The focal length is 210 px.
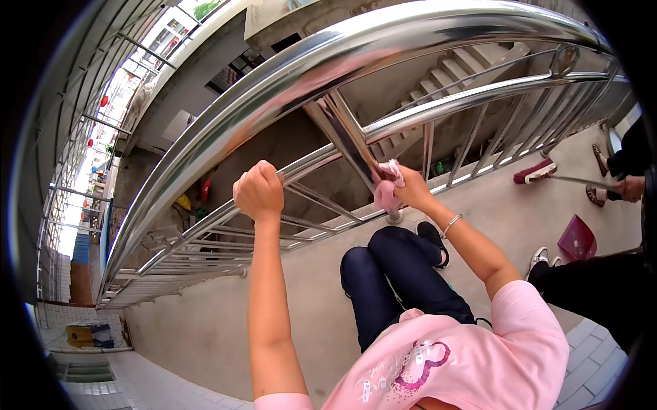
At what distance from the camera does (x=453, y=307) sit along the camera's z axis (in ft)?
1.573

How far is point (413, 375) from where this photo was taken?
0.202 m

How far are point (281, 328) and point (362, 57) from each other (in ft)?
1.179

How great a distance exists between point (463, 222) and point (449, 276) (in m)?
0.613

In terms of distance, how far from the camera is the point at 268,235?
328 mm

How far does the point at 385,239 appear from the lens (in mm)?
595

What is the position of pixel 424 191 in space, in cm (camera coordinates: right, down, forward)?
(18.2, -5.4, 41.2)

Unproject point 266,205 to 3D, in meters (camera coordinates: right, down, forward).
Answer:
(-0.115, -0.021, 0.332)

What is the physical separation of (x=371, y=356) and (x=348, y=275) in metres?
0.328

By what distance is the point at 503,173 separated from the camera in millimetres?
843

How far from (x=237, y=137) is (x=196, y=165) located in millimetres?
68

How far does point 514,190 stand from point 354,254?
0.860 metres

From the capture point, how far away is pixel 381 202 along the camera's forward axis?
492 millimetres

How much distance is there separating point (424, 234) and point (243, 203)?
812mm

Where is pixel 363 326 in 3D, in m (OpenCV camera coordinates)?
(0.079, 0.322, 0.562)

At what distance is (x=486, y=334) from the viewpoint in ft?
0.641

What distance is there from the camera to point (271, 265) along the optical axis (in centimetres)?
31.2

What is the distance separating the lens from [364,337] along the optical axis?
1.832 ft
